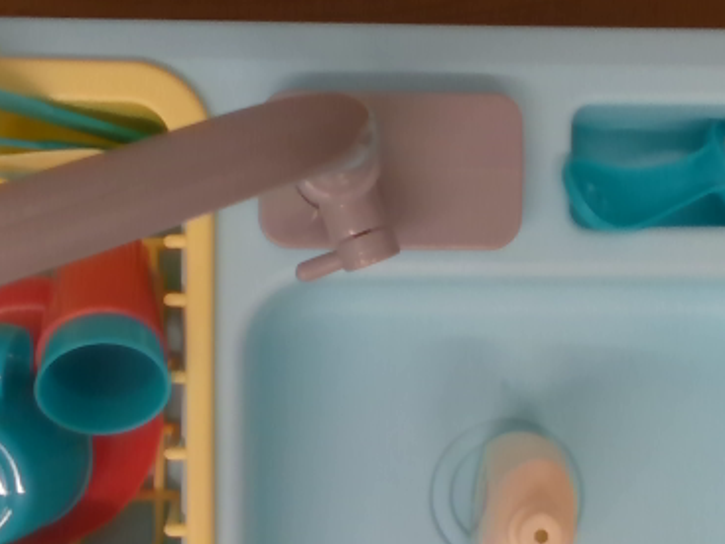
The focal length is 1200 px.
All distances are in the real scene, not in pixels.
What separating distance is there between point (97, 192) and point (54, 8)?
0.305 metres

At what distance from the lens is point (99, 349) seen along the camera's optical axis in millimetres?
393

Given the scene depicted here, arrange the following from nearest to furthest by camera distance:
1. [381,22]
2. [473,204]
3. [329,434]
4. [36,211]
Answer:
[36,211] < [473,204] < [329,434] < [381,22]

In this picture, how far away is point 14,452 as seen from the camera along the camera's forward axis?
0.372m

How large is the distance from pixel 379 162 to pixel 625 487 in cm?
19.1

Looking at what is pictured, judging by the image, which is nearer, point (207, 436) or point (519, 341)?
point (207, 436)

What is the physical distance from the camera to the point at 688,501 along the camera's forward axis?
461mm

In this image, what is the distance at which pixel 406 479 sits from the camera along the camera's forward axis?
0.457 meters

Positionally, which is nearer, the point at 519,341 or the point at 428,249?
the point at 428,249

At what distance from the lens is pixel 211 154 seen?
0.230 meters

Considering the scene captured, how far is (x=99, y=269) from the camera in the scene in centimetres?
39.2

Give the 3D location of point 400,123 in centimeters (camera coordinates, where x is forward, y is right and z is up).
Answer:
(37.5, 1.2, 4.6)

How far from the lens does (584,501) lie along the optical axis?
460mm

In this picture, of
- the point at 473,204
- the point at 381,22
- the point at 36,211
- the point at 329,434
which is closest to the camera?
the point at 36,211

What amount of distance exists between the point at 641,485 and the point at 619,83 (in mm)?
158

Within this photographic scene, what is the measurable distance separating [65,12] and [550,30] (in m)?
0.208

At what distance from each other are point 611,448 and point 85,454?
197 mm

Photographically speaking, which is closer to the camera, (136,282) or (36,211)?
(36,211)

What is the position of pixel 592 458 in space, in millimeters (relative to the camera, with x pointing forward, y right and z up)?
(459, 88, -71)

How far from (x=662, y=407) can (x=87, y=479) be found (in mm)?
216

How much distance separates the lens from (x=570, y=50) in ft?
1.304

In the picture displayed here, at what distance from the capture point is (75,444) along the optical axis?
395 mm

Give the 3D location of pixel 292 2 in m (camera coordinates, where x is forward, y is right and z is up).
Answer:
(0.496, -0.029, 0.110)
